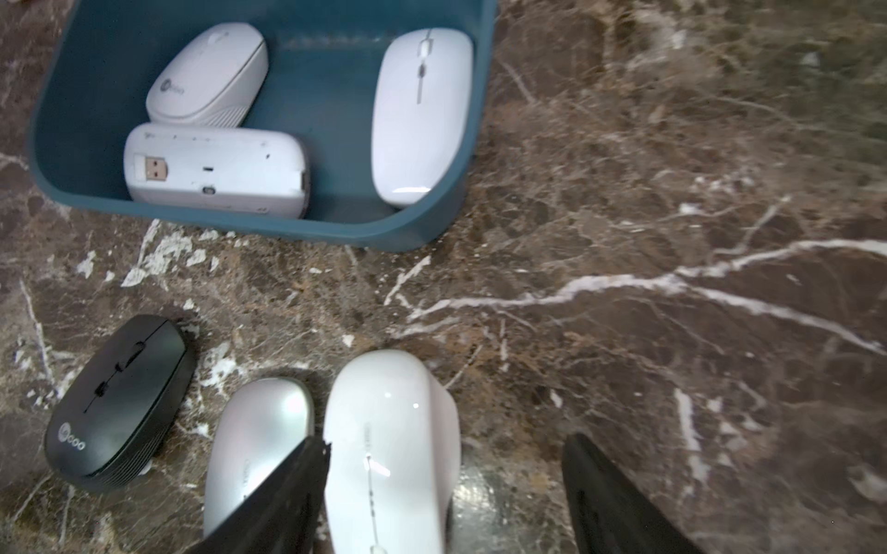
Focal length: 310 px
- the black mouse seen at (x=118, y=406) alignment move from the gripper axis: Left 18.2 centimetres / down 5.0 centimetres.
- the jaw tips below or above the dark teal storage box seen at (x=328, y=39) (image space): Below.
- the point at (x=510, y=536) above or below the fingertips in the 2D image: Below.
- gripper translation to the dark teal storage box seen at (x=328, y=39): Left 8.3 centimetres / up 13.1 centimetres / forward 20.7 centimetres.
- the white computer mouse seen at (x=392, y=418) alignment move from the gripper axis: Left 2.3 centimetres / down 3.3 centimetres.
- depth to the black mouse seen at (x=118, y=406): 17.4 centimetres.
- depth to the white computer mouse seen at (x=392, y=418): 14.7 centimetres.
